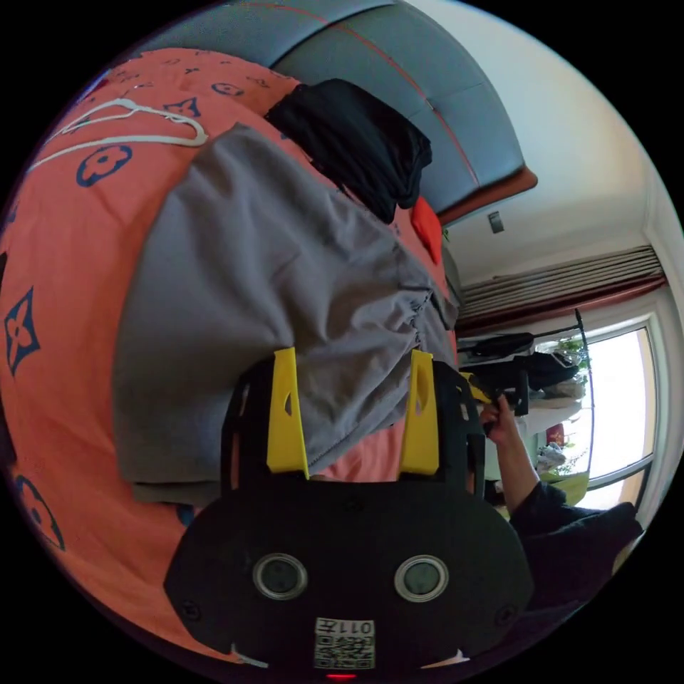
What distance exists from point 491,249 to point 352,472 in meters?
1.72

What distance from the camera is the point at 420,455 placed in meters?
0.06

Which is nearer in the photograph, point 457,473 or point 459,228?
point 457,473

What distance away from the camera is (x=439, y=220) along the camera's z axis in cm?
84.4

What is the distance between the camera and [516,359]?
111.4 cm

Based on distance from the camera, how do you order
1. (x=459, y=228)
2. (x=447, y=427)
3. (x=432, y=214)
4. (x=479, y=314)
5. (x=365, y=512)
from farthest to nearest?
(x=479, y=314), (x=459, y=228), (x=432, y=214), (x=447, y=427), (x=365, y=512)

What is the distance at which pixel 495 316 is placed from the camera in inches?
53.12

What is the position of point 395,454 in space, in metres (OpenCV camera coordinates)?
(0.077, 0.161, 0.277)

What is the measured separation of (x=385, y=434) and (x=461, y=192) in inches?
42.52

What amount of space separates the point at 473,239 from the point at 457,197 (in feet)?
1.89

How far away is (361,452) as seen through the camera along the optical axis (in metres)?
0.23

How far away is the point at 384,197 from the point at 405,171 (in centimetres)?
11.1

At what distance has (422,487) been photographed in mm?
48

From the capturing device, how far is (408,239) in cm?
51.6

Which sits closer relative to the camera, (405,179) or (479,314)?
(405,179)

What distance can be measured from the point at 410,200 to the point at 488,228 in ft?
3.81

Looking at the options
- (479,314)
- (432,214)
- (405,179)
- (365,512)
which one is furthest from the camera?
(479,314)

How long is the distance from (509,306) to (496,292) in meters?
0.16

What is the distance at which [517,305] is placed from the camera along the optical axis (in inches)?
48.25

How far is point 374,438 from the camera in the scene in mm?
251

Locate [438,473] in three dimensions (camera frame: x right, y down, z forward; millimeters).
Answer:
(33, 44, 58)

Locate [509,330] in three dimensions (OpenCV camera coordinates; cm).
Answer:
(129.4, -14.4, 126.4)

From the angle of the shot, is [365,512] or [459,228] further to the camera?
[459,228]
